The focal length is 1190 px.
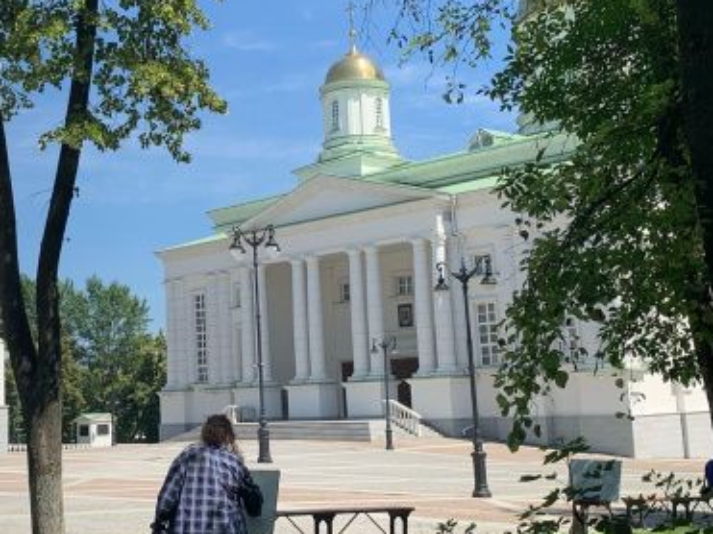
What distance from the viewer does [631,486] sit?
2807 cm

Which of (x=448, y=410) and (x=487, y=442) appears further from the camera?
(x=448, y=410)

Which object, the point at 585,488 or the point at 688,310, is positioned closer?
the point at 585,488

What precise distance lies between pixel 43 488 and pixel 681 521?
6.74m

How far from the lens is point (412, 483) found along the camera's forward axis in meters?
26.4

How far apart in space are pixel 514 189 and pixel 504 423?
1628 inches

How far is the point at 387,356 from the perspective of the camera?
52.9m

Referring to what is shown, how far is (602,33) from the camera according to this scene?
35.6 ft

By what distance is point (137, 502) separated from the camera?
2079 cm

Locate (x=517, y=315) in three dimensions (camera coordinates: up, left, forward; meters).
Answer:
(-0.24, -0.79, 6.02)

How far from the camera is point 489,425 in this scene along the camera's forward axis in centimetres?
4893

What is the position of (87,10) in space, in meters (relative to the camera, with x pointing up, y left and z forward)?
(2.32, 2.43, 10.52)

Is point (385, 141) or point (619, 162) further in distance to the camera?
point (385, 141)

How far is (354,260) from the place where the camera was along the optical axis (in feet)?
189

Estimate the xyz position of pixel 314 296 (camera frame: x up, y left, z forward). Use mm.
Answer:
(-1493, 2154, 59757)

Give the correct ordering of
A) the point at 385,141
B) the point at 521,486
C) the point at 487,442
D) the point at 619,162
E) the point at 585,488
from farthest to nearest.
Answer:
1. the point at 385,141
2. the point at 487,442
3. the point at 521,486
4. the point at 619,162
5. the point at 585,488

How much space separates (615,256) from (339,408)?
53253 mm

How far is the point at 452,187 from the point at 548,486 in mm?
32454

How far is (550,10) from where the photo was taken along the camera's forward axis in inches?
396

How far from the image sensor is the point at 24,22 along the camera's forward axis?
397 inches

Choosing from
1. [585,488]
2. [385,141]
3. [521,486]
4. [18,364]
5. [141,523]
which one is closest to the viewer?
[585,488]

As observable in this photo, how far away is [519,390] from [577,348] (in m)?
1.45

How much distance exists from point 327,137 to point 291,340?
1201 centimetres
